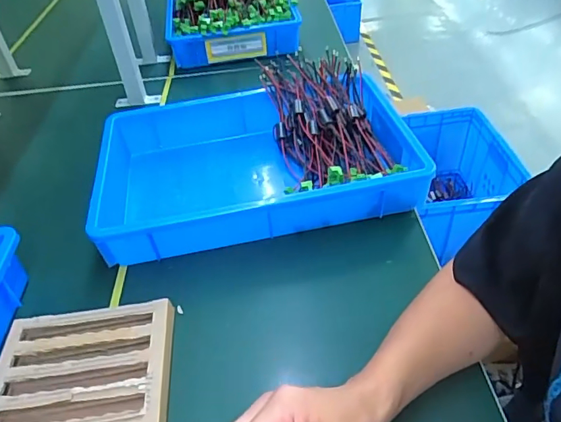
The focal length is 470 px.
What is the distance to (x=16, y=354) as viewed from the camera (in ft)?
1.594

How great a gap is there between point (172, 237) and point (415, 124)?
886mm

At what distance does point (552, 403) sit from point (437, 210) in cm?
70.5

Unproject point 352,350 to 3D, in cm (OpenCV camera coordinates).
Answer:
(7.7, 14.9, 50.4)

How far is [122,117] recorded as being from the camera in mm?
711

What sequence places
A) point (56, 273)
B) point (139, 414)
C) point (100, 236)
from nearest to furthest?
1. point (139, 414)
2. point (100, 236)
3. point (56, 273)

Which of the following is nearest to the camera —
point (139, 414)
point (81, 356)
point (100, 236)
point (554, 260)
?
point (554, 260)

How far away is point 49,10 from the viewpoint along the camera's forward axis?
910 millimetres

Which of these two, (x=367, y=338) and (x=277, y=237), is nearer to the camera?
(x=367, y=338)

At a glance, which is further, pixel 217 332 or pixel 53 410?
pixel 217 332

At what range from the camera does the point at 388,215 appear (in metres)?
0.615

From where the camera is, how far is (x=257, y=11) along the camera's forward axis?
939 mm

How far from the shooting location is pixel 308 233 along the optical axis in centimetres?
60.9

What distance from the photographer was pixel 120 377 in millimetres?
466

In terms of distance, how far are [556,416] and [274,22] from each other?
2.615ft

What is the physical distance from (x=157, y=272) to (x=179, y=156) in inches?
9.55

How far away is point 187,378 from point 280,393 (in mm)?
171

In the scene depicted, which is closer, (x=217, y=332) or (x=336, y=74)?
(x=217, y=332)

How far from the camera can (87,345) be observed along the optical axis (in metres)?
0.494

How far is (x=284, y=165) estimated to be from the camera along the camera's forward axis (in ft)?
2.333

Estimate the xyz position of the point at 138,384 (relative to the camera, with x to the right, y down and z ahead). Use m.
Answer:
(-0.138, 0.168, 0.457)

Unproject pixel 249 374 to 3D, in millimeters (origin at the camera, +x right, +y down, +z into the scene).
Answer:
(-32, 169, 486)

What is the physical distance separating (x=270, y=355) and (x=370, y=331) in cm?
11.2
